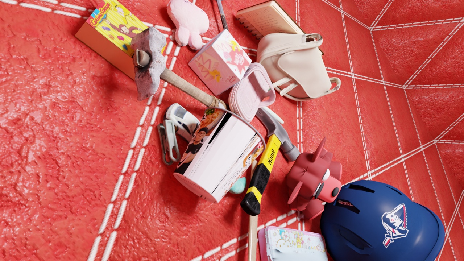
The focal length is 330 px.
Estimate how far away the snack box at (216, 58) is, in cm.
72.4
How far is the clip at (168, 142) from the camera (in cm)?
56.2
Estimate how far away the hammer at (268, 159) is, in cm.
71.5
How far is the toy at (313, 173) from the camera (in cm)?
73.4
